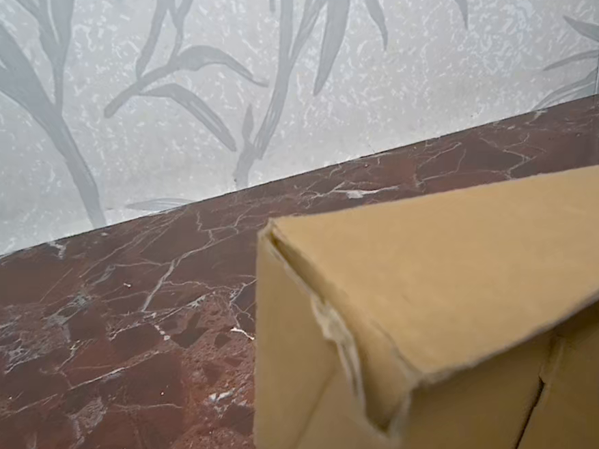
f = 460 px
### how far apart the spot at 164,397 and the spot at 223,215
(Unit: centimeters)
27 cm

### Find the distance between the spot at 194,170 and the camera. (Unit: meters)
0.66 m

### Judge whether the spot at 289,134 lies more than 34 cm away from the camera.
Yes

